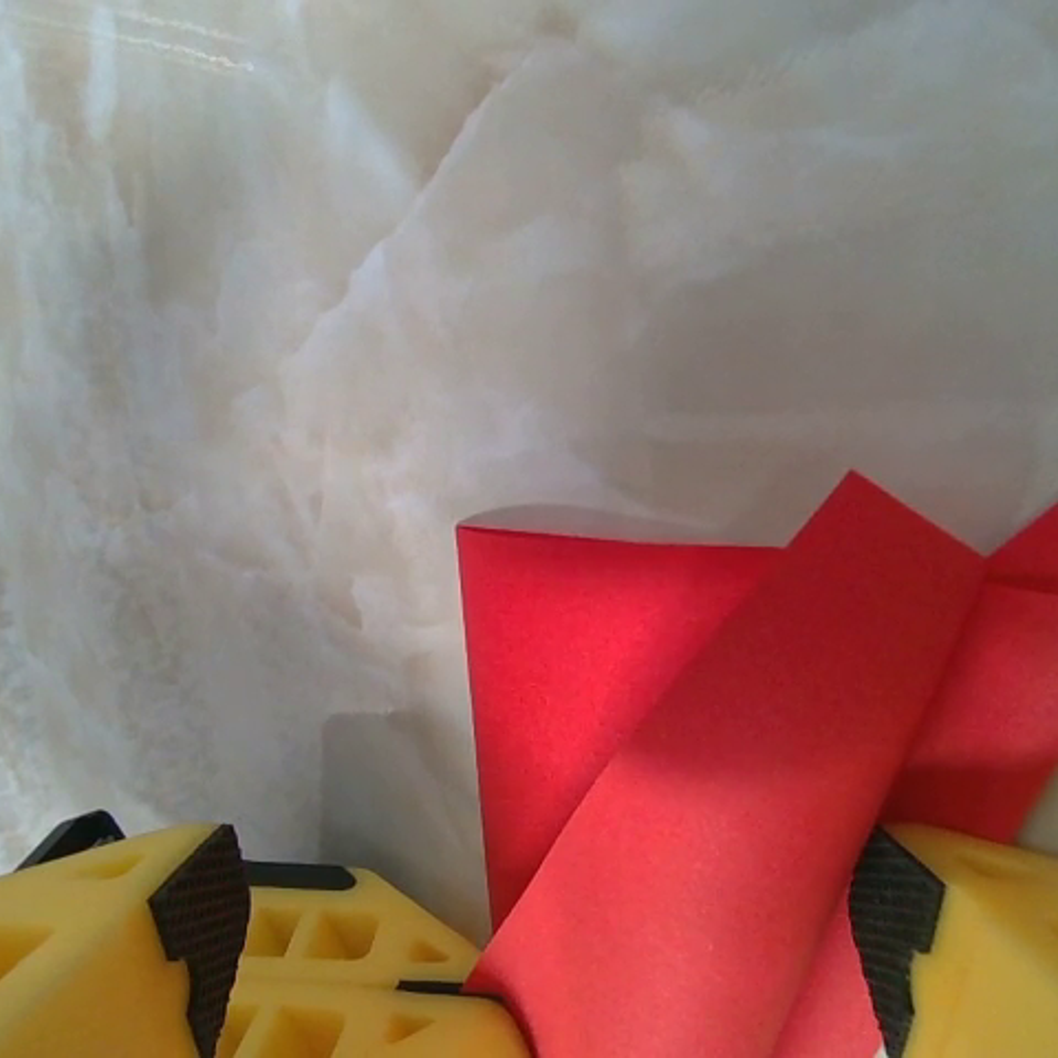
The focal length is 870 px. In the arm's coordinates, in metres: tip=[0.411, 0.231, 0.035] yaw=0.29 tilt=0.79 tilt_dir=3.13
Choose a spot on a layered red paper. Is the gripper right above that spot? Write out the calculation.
Layered red paper: at (706, 717)
Spot straight below the gripper: (609, 829)
Error right in the image: about 0.010 m
Error up in the image: about 0.017 m
Image right, in the arm's axes = (cos(yaw), sin(yaw)) = (cos(0.29), sin(0.29)) = (0.958, 0.286)
Image up, in the arm's axes = (-sin(yaw), cos(yaw)) = (-0.286, 0.958)
Move = error right * image right + error up * image up = 0.010 * (0.958, 0.286) + 0.017 * (-0.286, 0.958) = (0.005, 0.019) m
New position = tip + move = (0.411, 0.231) + (0.005, 0.019) = (0.416, 0.250) m
Distance to move = sqrt(0.005^2 + 0.019^2) = 0.01965 m
Lined up (within 0.02 m)? 0.01965 < 0.02, so yes
